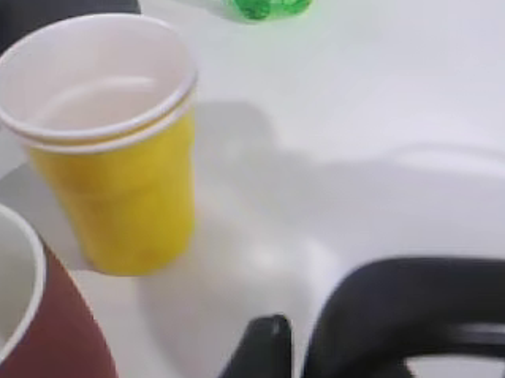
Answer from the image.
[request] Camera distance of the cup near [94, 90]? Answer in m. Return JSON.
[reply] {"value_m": 0.31}
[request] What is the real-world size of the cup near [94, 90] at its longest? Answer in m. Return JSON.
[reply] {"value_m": 0.10}
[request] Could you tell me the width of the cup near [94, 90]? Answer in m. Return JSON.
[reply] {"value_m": 0.06}
